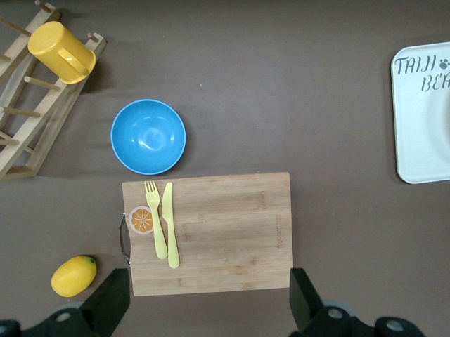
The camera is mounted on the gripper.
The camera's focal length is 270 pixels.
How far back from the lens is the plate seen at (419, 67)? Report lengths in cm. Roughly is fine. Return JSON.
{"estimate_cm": 53}
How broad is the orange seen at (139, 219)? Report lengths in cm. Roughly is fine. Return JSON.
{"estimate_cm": 5}
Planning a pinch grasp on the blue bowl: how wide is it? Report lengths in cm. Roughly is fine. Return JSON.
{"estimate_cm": 13}
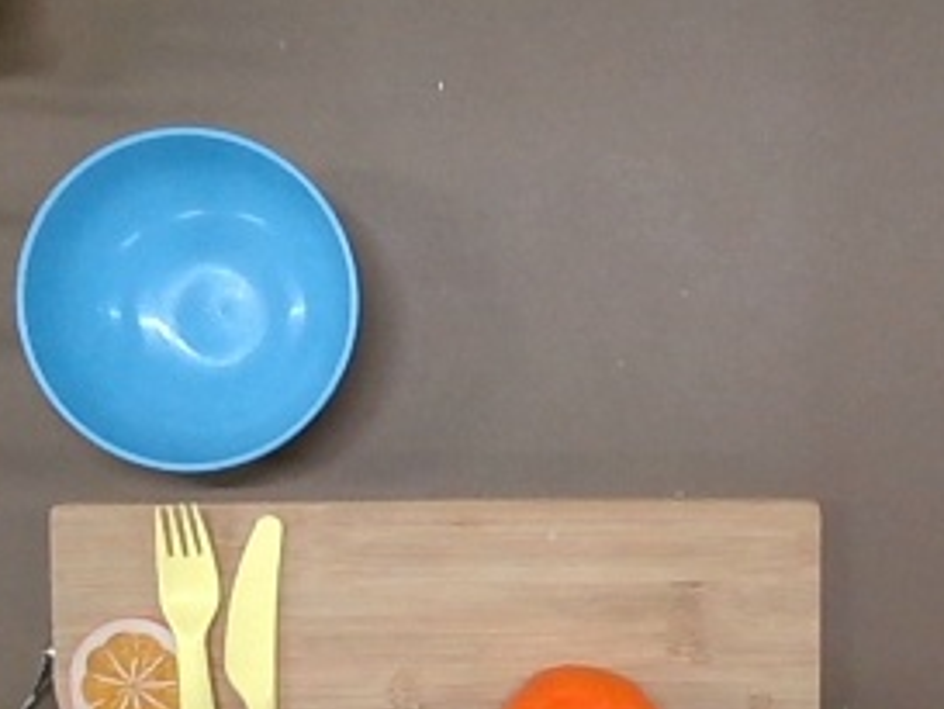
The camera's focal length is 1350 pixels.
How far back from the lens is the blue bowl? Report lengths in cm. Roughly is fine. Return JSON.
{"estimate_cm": 56}
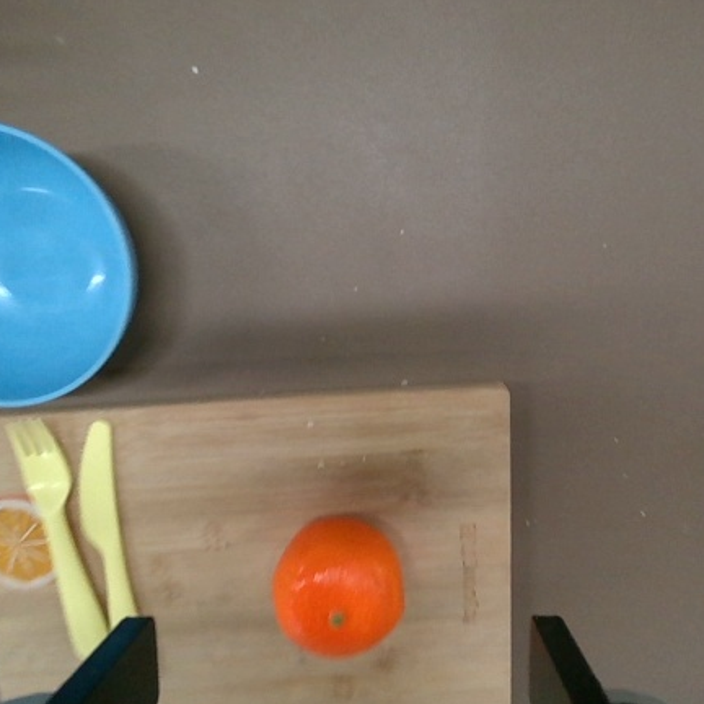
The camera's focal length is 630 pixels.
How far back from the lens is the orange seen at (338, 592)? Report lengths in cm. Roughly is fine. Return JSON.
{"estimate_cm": 33}
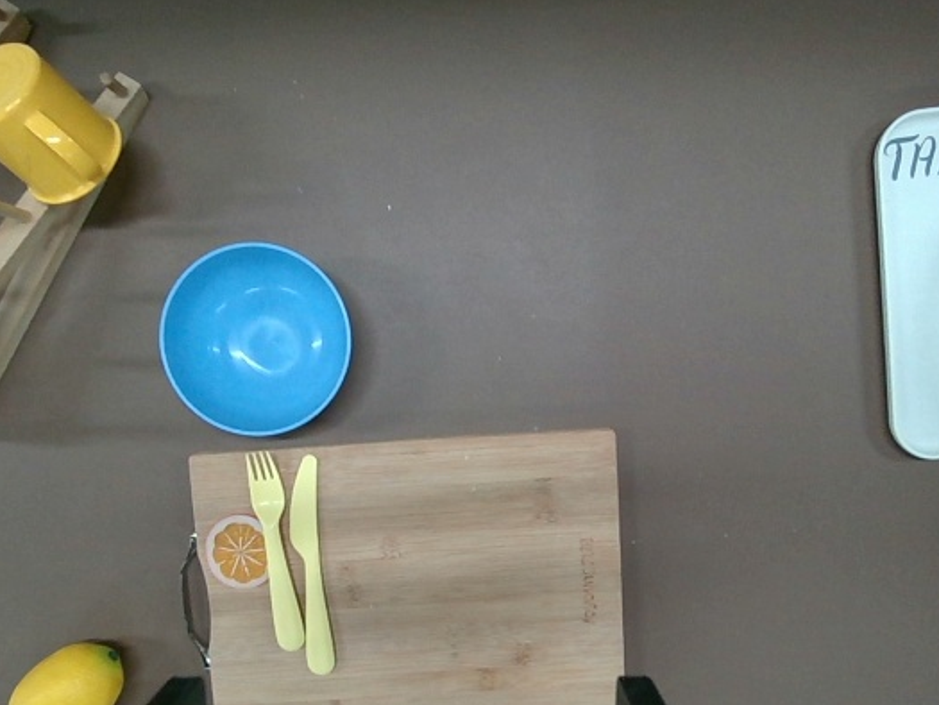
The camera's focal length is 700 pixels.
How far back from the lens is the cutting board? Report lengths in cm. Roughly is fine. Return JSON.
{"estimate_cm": 54}
